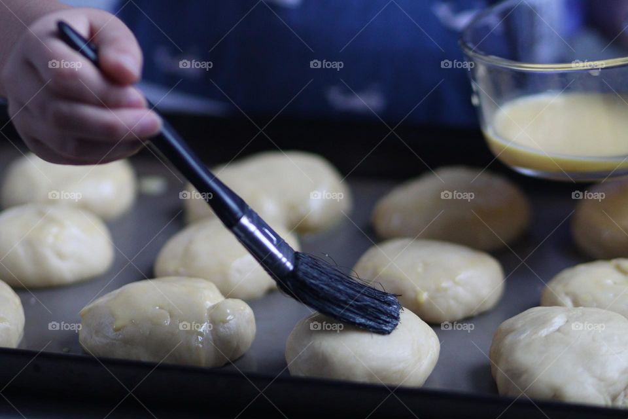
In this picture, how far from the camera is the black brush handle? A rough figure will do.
17 inches
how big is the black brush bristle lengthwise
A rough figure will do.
2 inches
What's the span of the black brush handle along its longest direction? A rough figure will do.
4 inches
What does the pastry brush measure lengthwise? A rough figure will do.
8 inches
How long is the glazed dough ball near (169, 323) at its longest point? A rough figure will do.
3 inches
